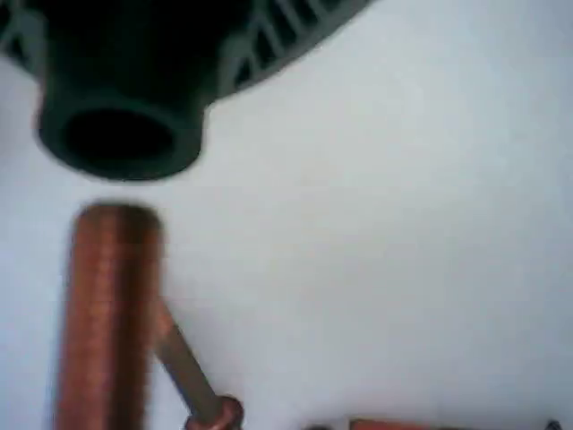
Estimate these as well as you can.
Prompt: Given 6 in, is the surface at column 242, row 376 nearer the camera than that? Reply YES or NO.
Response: NO

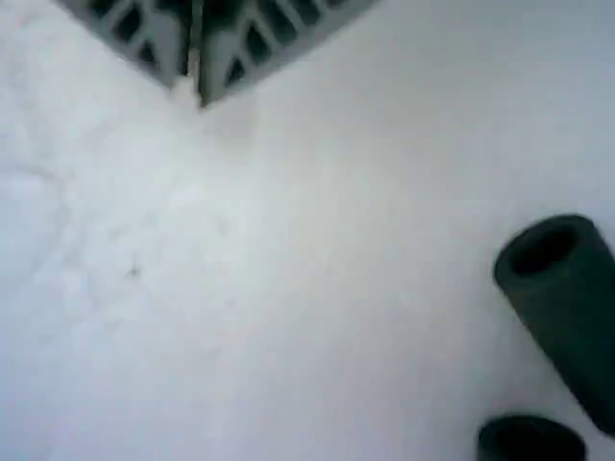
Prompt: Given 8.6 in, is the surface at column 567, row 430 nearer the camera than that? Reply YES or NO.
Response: YES

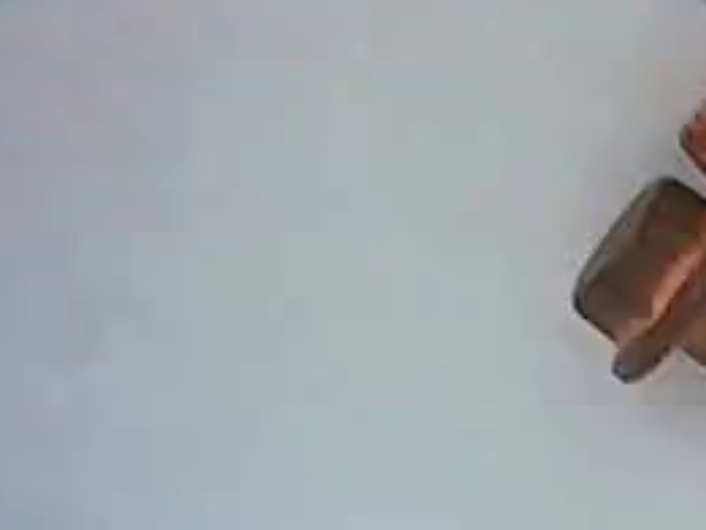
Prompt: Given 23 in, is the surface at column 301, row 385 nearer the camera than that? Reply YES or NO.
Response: YES

